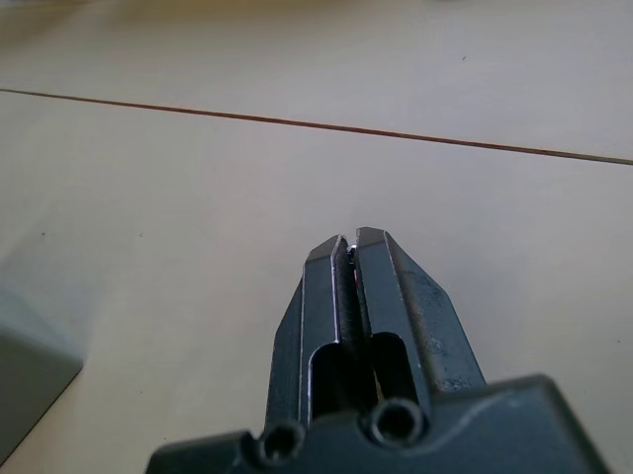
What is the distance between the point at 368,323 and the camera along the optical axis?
0.067 meters

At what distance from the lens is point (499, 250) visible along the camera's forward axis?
0.114 meters

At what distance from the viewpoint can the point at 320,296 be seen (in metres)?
0.074

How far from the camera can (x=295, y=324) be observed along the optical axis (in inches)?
2.81

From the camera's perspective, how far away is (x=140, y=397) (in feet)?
0.391

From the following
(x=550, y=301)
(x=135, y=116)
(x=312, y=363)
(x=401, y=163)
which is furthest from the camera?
(x=135, y=116)

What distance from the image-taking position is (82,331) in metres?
0.141

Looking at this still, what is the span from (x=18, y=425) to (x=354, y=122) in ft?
0.524

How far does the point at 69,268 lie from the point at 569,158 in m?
0.203

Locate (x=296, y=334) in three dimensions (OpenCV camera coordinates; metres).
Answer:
(-0.004, 0.018, 0.069)

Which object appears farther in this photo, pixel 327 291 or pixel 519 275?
pixel 519 275

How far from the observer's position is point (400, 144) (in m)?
0.149

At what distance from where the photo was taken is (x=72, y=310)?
0.149 m

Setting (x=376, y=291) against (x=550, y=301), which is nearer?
(x=376, y=291)

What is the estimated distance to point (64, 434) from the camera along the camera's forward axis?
0.119 meters

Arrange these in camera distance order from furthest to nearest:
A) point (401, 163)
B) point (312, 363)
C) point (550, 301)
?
point (401, 163), point (550, 301), point (312, 363)

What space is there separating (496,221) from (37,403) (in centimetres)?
15.9

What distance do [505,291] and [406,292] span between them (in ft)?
0.172

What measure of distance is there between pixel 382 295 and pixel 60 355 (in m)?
0.117

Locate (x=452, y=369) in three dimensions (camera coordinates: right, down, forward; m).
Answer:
(0.020, 0.020, 0.057)

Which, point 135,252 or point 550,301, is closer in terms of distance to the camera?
point 550,301

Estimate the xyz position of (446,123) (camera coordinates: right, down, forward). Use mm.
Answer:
(51, -43, 151)

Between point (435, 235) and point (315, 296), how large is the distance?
6.0cm
